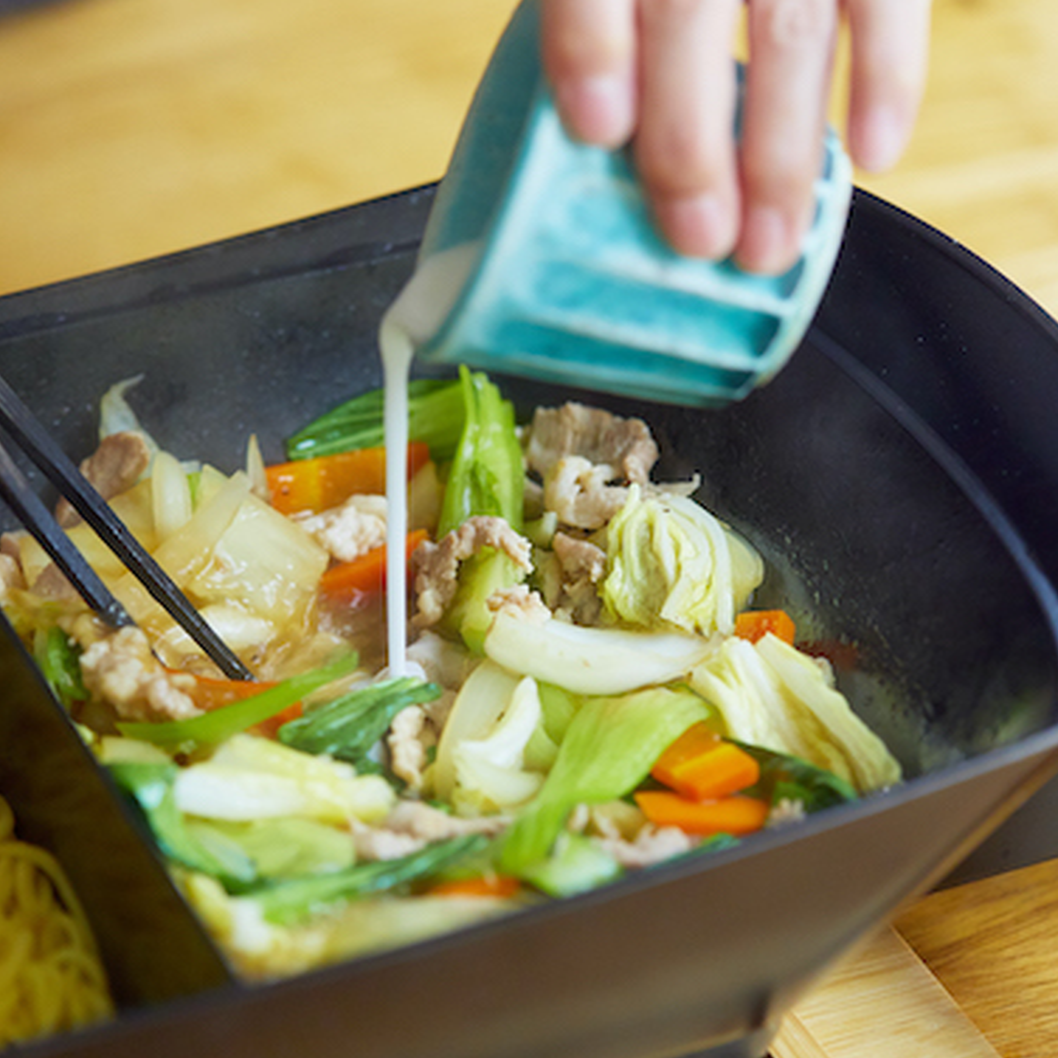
### From where this photo was taken, how far away is the cabbage leaf near column 676, row 566 in cm? No need to be exact.
45

### Can you tell how far the carrot slice near column 333, row 476 is from the camera in cm? No need to be exact.
51

### Based on this photo, what's the distance between the cabbage leaf near column 676, row 566 and the carrot slice near column 333, row 476 in cm? No need to be exact.
9

